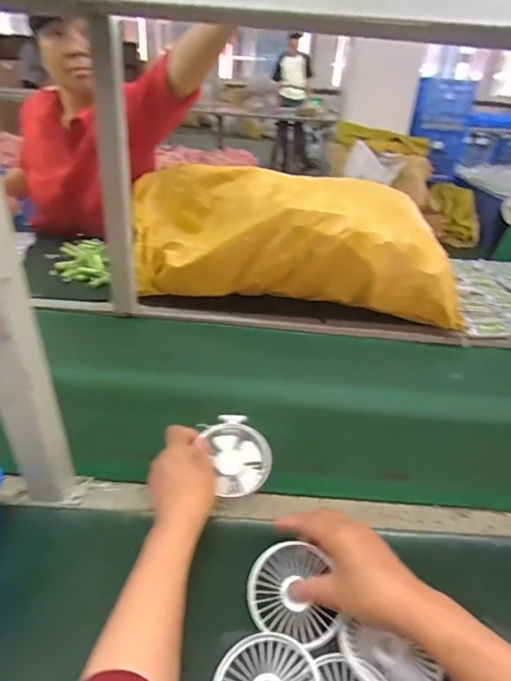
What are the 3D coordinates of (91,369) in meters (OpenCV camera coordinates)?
(-0.258, 0.046, 0.714)

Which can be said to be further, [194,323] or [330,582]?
[194,323]

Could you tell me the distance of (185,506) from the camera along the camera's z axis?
44.7 cm

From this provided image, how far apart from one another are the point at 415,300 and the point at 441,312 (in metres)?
0.054

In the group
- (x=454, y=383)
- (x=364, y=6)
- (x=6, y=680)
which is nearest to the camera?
(x=364, y=6)

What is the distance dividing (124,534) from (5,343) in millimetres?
251

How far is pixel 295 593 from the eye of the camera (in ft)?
1.406

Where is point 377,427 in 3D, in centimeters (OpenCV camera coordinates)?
(18.4, 13.1, 68.4)

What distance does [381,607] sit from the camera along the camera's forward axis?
0.371m

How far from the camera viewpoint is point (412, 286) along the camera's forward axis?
0.850 meters

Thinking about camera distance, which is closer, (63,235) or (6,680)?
(6,680)

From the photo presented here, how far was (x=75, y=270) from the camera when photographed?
97.2 cm

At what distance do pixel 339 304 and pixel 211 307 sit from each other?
10.02 inches

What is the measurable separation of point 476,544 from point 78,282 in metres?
0.831

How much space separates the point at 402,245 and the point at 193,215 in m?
0.418

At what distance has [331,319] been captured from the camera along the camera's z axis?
0.892 m

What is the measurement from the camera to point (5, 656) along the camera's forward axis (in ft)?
1.317

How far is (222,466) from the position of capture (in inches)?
20.79

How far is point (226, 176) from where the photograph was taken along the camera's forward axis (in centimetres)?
90.3

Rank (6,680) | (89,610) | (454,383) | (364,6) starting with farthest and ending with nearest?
(454,383), (89,610), (6,680), (364,6)

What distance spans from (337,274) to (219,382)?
304 millimetres

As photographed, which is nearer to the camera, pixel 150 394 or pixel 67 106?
pixel 150 394

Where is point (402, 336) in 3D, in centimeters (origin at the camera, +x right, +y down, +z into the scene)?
(28.6, -0.8, 88.4)
